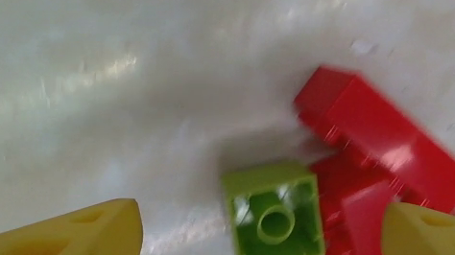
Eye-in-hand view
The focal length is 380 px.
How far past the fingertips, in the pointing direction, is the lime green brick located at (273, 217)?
about 33 mm
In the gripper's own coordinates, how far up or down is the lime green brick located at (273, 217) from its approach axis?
down by 32 mm
